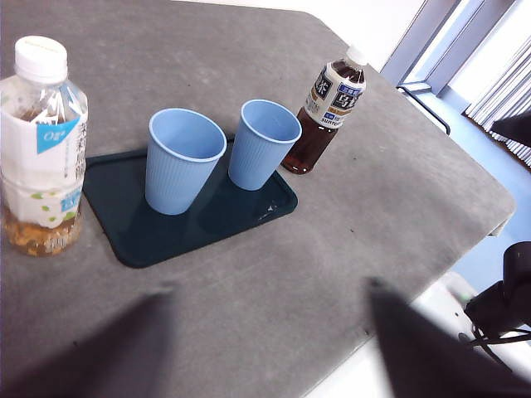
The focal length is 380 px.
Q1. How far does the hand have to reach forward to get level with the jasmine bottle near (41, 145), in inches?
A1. 6.4

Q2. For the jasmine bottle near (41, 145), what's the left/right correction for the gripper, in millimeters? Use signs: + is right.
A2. -166

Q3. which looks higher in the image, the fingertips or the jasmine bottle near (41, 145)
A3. the jasmine bottle near (41, 145)

